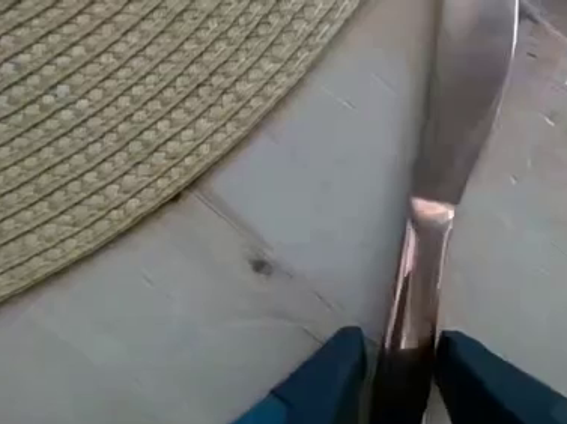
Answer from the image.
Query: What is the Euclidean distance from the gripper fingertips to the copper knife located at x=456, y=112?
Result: roughly 55 mm
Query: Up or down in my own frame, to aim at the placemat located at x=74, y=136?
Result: up
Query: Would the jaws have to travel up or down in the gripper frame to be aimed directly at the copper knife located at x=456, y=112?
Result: up
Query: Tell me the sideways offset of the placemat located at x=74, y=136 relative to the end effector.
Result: 69 mm to the left
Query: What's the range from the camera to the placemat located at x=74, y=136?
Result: roughly 101 mm
